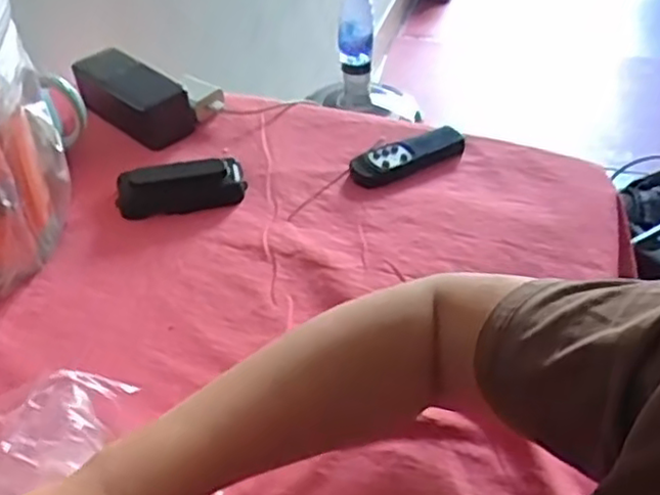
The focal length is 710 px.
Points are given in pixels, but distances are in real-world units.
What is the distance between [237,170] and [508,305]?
340 mm

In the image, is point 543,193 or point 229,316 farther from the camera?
point 543,193

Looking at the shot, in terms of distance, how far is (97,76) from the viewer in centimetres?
71.0

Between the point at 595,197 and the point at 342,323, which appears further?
the point at 595,197

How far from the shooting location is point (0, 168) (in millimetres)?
478

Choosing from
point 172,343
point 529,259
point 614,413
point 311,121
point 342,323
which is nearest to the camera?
point 614,413

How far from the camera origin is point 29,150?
562 mm

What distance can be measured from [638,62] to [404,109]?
139.6 centimetres

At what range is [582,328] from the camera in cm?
32.4

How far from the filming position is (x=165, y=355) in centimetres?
50.8

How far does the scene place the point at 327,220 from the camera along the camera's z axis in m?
0.610

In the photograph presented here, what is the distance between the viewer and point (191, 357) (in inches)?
19.84

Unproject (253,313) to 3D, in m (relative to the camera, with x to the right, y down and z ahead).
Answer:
(-0.057, 0.049, 0.533)

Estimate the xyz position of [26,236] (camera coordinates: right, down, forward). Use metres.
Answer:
(-0.225, -0.008, 0.537)

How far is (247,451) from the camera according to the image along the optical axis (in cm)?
36.0

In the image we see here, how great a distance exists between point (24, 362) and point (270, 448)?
22.9 centimetres

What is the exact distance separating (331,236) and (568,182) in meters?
0.231

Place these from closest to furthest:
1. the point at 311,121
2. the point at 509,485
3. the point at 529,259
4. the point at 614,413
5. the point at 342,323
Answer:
1. the point at 614,413
2. the point at 342,323
3. the point at 509,485
4. the point at 529,259
5. the point at 311,121

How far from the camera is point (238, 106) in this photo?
0.730 metres

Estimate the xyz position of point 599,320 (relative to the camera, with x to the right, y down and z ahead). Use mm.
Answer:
(125, 34, 324)

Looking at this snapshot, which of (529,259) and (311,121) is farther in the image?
(311,121)

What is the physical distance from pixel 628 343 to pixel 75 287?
0.417 m

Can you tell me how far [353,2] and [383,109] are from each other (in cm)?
29.8
